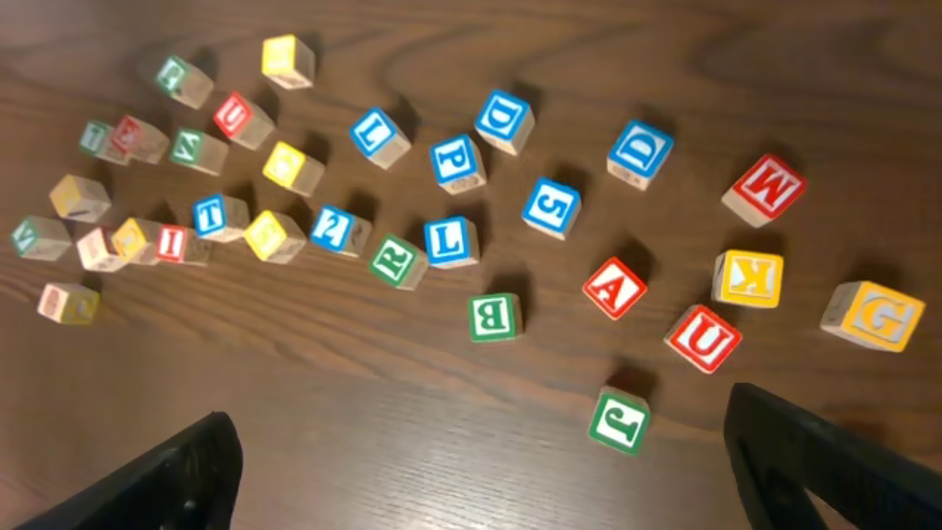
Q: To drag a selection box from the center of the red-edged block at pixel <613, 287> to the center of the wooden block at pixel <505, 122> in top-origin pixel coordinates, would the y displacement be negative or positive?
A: Negative.
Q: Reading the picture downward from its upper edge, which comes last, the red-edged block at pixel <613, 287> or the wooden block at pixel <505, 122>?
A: The red-edged block.
